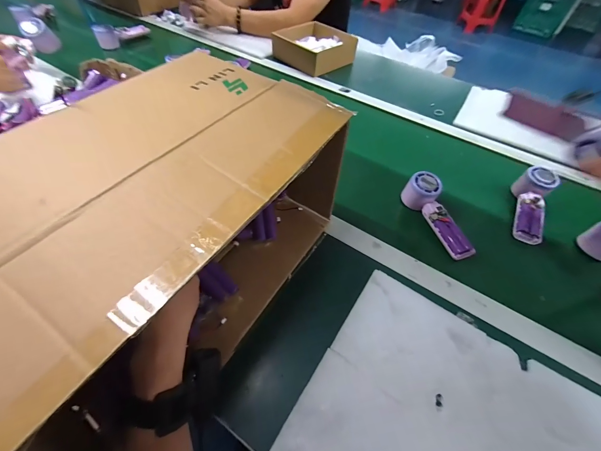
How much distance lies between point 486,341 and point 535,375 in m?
0.064

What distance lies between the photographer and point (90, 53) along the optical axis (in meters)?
1.106

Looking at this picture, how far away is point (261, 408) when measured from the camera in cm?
32.8

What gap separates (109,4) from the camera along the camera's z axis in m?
1.071

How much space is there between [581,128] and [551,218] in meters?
0.265

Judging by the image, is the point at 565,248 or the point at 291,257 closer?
the point at 291,257

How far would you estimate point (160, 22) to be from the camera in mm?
1017

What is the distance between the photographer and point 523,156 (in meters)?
0.635

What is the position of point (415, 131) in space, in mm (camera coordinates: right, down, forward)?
(288, -236, 685)

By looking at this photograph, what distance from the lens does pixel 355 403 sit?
328mm

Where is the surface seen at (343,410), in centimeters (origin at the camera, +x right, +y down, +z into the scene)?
(4.9, 21.4, 32.3)

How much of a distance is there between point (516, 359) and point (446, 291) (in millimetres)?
112

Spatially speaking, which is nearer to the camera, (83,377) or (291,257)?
(83,377)

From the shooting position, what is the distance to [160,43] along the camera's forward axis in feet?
3.233

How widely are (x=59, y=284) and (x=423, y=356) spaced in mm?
388

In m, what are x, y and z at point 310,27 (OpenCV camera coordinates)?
(0.035, -0.677, 0.924)

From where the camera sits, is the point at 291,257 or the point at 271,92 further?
the point at 291,257

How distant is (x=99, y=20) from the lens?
1.246 meters

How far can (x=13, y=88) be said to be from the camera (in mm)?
610

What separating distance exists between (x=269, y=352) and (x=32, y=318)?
0.252 meters

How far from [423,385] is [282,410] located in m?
0.175

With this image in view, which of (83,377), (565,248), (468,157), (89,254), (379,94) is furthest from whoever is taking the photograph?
(379,94)

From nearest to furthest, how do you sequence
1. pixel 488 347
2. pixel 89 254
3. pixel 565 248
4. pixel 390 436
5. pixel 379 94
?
pixel 89 254 < pixel 390 436 < pixel 488 347 < pixel 565 248 < pixel 379 94
